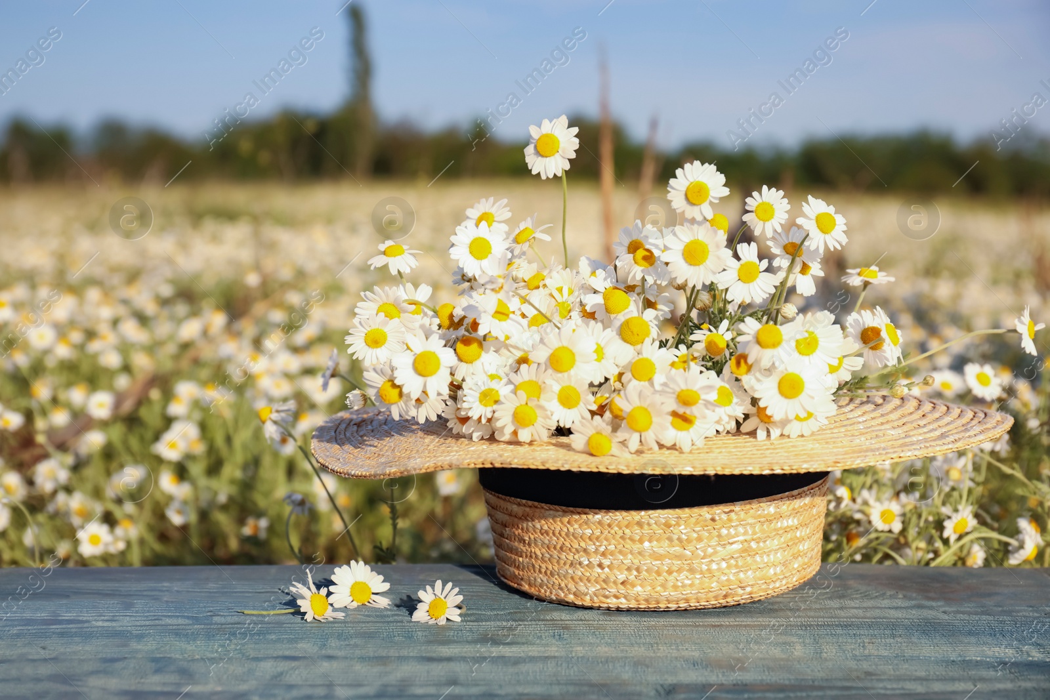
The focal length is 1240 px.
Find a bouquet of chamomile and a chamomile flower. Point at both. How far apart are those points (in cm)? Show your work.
Bouquet of chamomile: at (630, 325), depth ~ 68.9 cm
Chamomile flower: at (793, 390), depth ~ 67.9 cm
Gap across the image ~ 9.5 cm
Depth gap = 68.9 - 67.9 = 1.0 cm
Straight-line distance = sqrt(gap across the image**2 + depth gap**2) = sqrt(9.5**2 + 1.0**2) = 9.6 cm
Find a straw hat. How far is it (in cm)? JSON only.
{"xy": [716, 453], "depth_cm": 67.8}
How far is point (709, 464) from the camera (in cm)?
65.8
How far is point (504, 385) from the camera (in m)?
0.695
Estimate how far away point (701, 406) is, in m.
0.663
